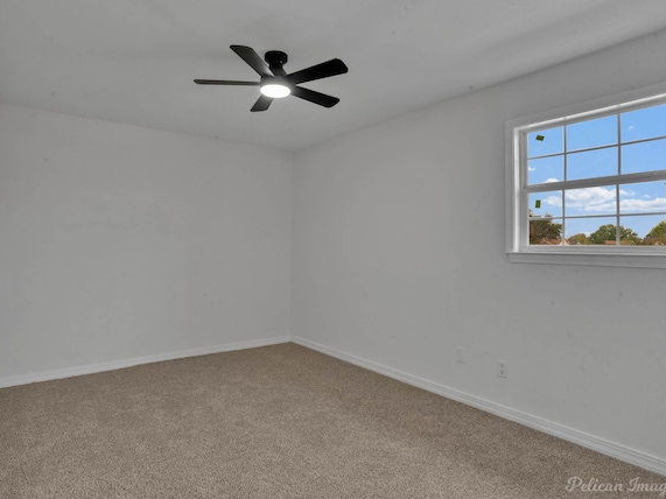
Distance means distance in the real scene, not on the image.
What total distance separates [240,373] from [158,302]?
1.23m

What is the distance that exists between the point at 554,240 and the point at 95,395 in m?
3.71

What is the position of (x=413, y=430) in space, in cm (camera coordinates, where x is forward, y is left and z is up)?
(278, -54, -121)

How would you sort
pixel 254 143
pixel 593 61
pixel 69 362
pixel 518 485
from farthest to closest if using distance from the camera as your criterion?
pixel 254 143 → pixel 69 362 → pixel 593 61 → pixel 518 485

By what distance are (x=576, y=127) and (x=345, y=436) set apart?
8.37 ft

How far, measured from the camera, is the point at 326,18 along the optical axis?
227 centimetres

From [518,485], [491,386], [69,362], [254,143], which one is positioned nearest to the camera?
[518,485]

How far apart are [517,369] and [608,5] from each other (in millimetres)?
2260

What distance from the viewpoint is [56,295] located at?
12.4 ft

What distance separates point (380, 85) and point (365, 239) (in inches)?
62.7

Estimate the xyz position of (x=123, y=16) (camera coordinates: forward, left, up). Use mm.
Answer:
(2237, 1154, 1279)

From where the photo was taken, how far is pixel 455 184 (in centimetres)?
342

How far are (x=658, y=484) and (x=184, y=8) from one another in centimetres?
355

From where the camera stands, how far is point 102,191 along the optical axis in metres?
4.01

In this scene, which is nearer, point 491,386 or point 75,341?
point 491,386

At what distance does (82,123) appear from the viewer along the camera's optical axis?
389cm

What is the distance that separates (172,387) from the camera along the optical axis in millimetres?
3518

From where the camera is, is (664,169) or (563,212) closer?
(664,169)

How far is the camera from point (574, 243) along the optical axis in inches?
111

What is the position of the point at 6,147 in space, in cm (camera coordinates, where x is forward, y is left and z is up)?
(353, 285, 89)

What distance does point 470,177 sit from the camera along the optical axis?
330 cm

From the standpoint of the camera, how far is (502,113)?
3.09 m
